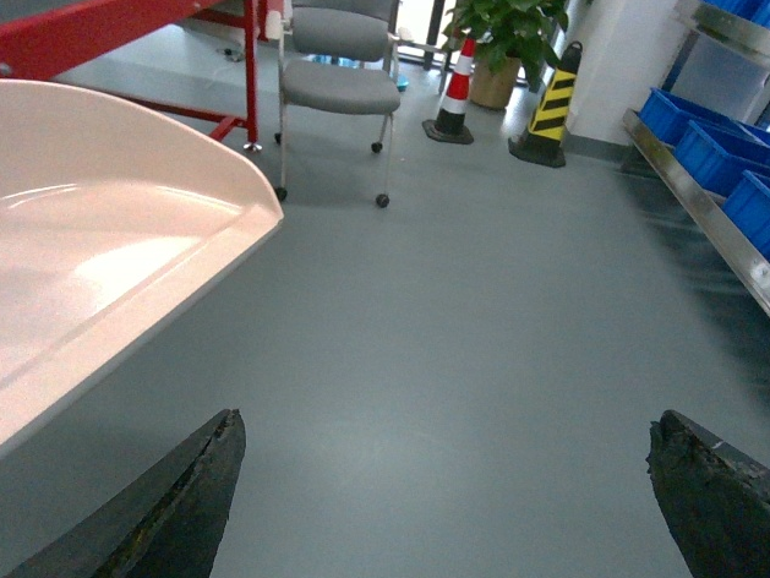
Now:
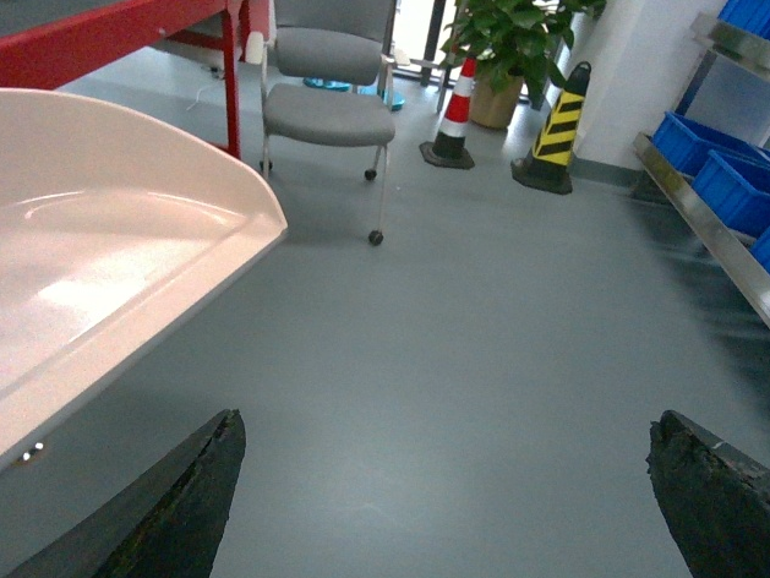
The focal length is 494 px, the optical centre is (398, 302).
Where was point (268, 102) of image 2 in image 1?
[285, 74]
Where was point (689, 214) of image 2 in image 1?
[673, 183]
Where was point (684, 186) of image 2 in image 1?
[668, 156]
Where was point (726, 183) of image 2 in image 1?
[703, 148]
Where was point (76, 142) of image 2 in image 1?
moved
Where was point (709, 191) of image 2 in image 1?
[688, 157]
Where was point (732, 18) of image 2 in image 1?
out of view
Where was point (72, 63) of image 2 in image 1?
[131, 27]
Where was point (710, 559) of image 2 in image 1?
on the gripper
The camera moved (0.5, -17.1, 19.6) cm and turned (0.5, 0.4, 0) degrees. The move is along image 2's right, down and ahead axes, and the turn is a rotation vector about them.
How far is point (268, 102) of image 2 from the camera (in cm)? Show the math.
In image 1: (285, 74)
Lens distortion: small
With the camera's turn undone = (285, 74) rotated by (-0.5, -0.4, 0) degrees = (282, 79)
Disparity in y = 79 - 102 = -23 px
Pixels from centre = 79 - 302 = -223 px
Depth = (focal length * move down - pixels from centre * move ahead) / disparity = (494 * (-17.1) - (-223) * 19.6) / (-23) = (-8447.4 - (-4370.8)) / (-23) = -4076.6 / (-23) = 177.2 cm
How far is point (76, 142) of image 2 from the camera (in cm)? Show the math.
In image 1: it moved, so can't triangulate
Depth: about 27.6 cm
